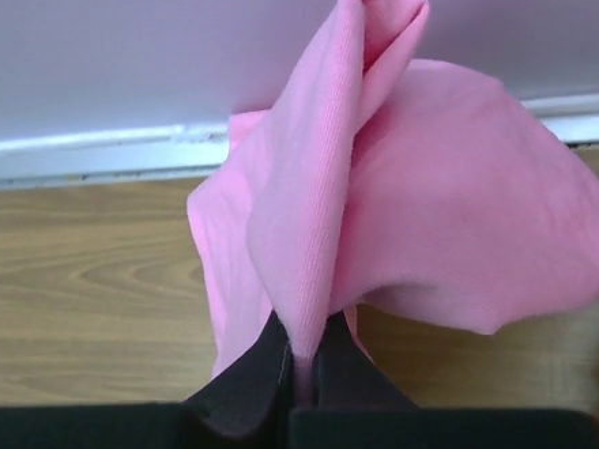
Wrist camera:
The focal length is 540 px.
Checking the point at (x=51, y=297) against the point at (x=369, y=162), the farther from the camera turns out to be the point at (x=51, y=297).
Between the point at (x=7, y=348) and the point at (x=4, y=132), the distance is 160 millimeters.
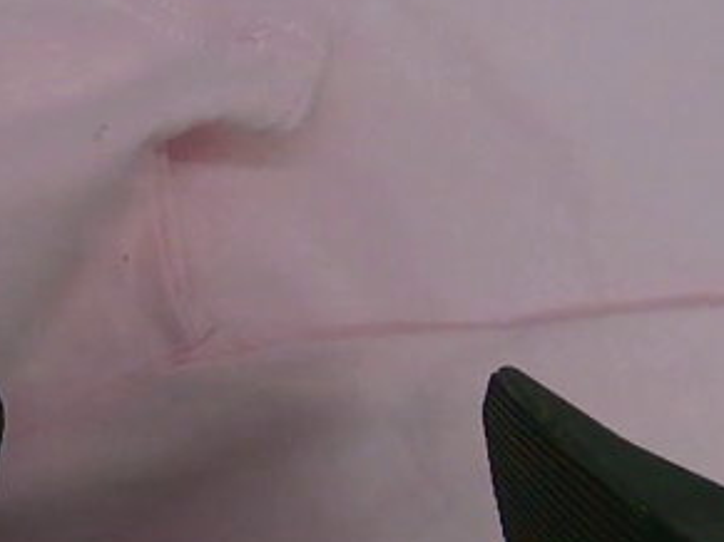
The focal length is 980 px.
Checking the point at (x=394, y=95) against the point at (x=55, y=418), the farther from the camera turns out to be the point at (x=394, y=95).
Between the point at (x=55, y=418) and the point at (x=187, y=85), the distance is 67 millimeters.
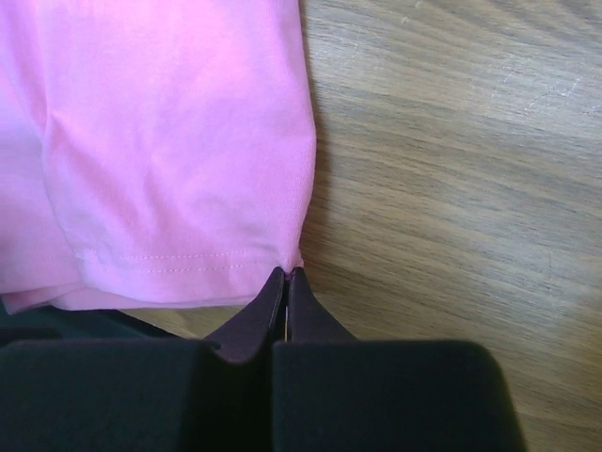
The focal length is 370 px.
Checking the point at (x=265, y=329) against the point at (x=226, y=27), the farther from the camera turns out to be the point at (x=226, y=27).
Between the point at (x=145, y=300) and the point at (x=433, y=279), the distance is 132 millimeters.
